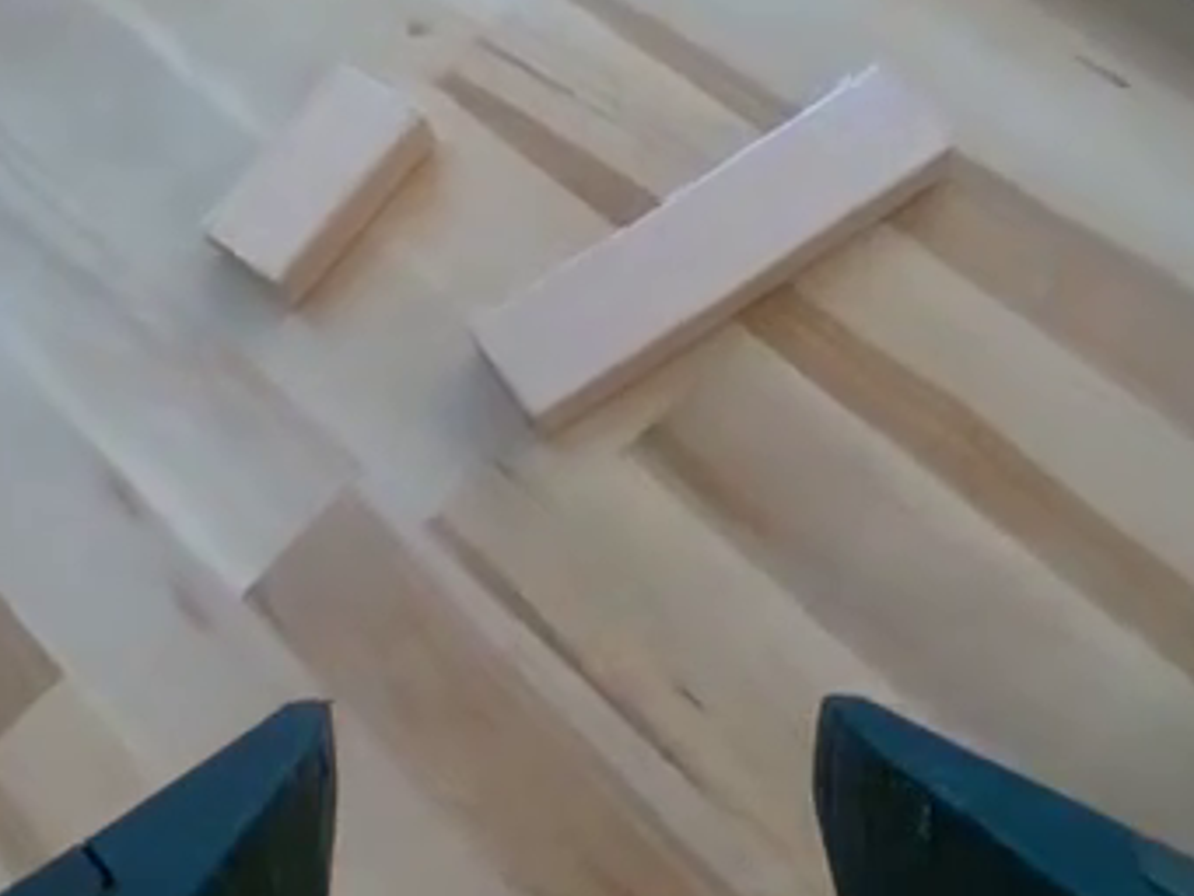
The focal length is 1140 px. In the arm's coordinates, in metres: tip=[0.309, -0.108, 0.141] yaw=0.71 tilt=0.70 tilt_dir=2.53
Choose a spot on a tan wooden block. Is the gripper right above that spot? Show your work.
Tan wooden block: at (656, 285)
Spot straight below the gripper: (665, 841)
Error right in the image ≈ 0.005 m
Error up in the image ≈ 0.128 m
Image right, in the arm's axes = (cos(yaw), sin(yaw)) = (cos(0.71), sin(0.71)) = (0.758, 0.652)
Image up, in the arm's axes = (-sin(yaw), cos(yaw)) = (-0.652, 0.758)
Move = error right × image right + error up × image up = 0.005 × (0.758, 0.652) + 0.128 × (-0.652, 0.758) = (-0.080, 0.100) m
Target = tip + move = (0.309, -0.108) + (-0.080, 0.100) = (0.229, -0.008) m
Length of the move = √((-0.080)² + 0.100²) = 0.128 m
Lined up (within 0.02 m)? 0.128 ≥ 0.02, so no
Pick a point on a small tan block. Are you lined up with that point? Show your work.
Small tan block: at (323, 180)
Spot straight below the gripper: (665, 841)
Error right in the image ≈ -0.078 m
Error up in the image ≈ 0.165 m
Image right, in the arm's axes = (cos(yaw), sin(yaw)) = (cos(0.71), sin(0.71)) = (0.758, 0.652)
Image up, in the arm's axes = (-sin(yaw), cos(yaw)) = (-0.652, 0.758)
Move = error right × image right + error up × image up = -0.078 × (0.758, 0.652) + 0.165 × (-0.652, 0.758) = (-0.167, 0.074) m
Target = tip + move = (0.309, -0.108) + (-0.167, 0.074) = (0.142, -0.034) m
Length of the move = √((-0.167)² + 0.074²) = 0.183 m
Lined up (within 0.02 m)? 0.183 ≥ 0.02, so no
